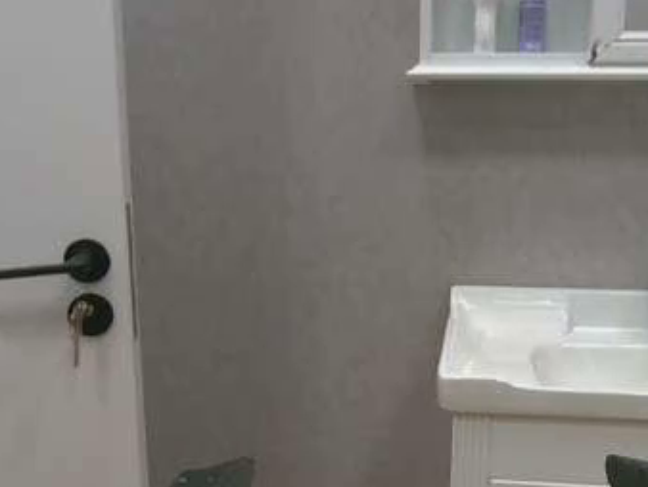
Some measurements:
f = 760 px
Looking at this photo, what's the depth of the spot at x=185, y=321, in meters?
1.49 m
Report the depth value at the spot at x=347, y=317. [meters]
1.43 m
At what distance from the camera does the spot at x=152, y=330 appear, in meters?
1.51 m
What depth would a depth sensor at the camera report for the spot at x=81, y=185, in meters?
0.89 m
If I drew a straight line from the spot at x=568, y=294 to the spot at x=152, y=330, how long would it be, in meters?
0.81 m
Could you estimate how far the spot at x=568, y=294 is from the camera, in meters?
1.31 m
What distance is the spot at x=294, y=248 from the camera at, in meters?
1.43 m
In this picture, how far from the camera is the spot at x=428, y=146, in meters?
1.35 m
